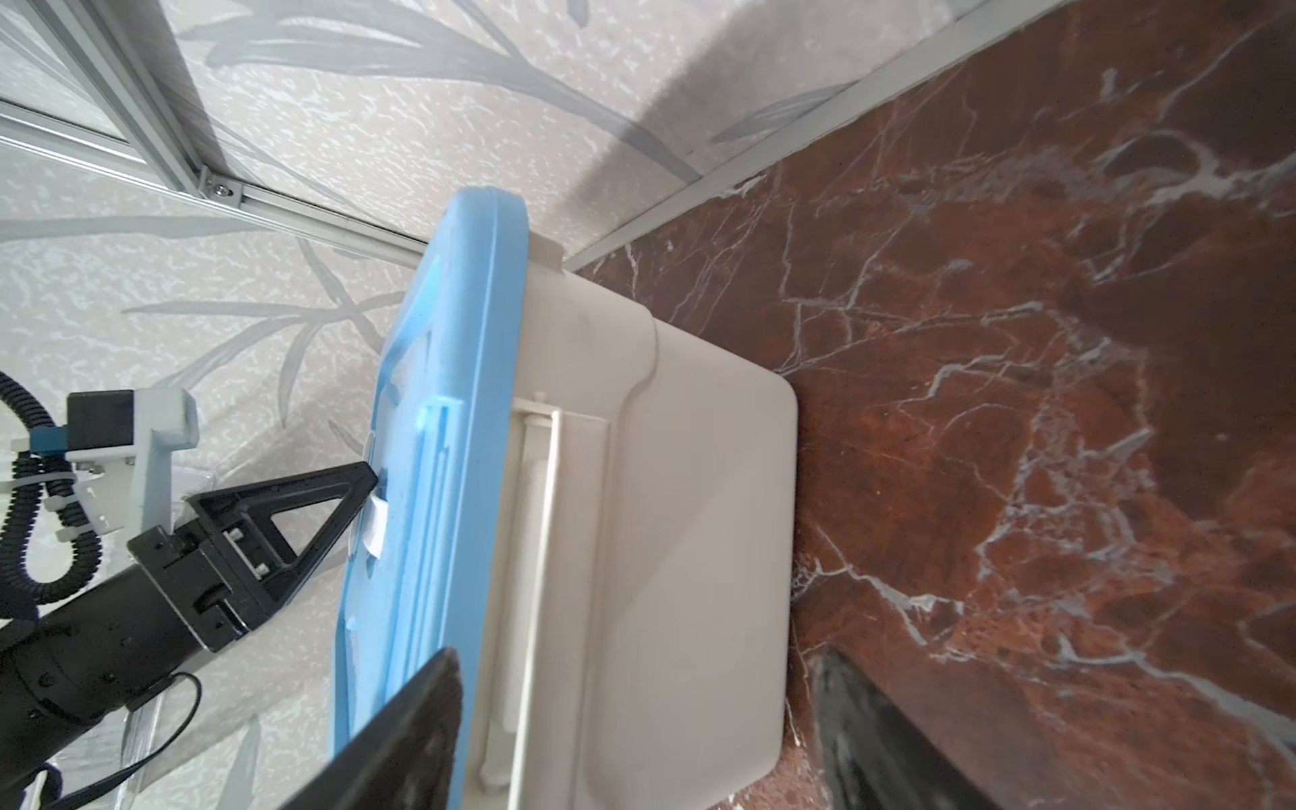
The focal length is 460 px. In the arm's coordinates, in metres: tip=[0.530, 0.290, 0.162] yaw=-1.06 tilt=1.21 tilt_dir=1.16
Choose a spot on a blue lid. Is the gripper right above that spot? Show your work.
Blue lid: pixel (416, 592)
Going straight down, the gripper lands at: (960, 634)
Offset right in the picture ~ -0.061 m
Offset up in the picture ~ 0.015 m
Picture right, in the arm's axes = (cos(yaw), sin(yaw)) = (cos(-1.06), sin(-1.06)) = (0.489, -0.872)
Picture up, in the arm's axes = (-sin(yaw), cos(yaw)) = (0.872, 0.489)
Move = offset right * picture right + offset up * picture up = -0.061 * (0.489, -0.872) + 0.015 * (0.872, 0.489) = (-0.017, 0.061) m
Goal = tip + move = (0.530, 0.290) + (-0.017, 0.061) = (0.513, 0.351) m
Length of the move = sqrt((-0.017)**2 + 0.061**2) = 0.063 m
Lined up (within 0.02 m)? 0.063 >= 0.02, so no
